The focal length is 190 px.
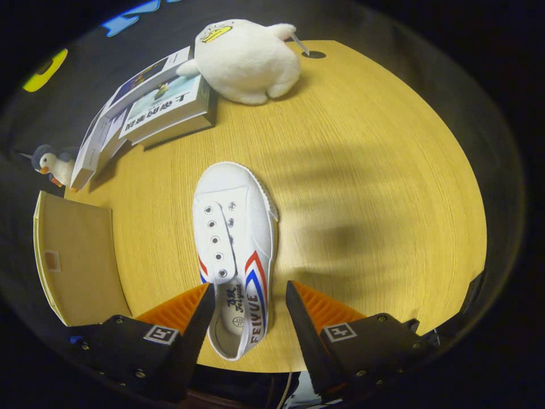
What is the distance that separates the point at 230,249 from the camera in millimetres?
165

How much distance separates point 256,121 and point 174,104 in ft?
0.431

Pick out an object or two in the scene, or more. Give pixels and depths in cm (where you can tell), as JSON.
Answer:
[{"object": "wooden table", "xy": [364, 170], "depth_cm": 20.3}, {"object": "white plush duck", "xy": [245, 59]}, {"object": "white canvas shoe", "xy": [234, 250], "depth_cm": 16.6}, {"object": "small penguin toy", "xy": [52, 162]}, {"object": "cardboard box", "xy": [75, 255]}]

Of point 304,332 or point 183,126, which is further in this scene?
point 183,126

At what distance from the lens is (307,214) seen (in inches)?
8.10

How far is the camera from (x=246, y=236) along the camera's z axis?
0.165 metres

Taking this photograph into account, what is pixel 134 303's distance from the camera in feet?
0.746

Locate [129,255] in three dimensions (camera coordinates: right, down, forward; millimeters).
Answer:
(-257, 106, 254)

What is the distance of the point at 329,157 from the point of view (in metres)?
0.218

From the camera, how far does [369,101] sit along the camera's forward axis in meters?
0.228

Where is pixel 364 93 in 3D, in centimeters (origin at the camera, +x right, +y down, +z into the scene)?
(16.4, -21.7, 23.4)

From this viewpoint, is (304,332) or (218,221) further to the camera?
(218,221)

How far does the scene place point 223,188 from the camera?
18.5 cm

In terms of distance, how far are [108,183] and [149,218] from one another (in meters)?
0.224

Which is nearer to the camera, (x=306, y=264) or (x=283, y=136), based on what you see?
(x=306, y=264)

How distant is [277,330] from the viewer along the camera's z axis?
0.175 m

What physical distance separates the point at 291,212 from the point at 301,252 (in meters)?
0.052

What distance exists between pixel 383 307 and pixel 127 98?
0.572 meters
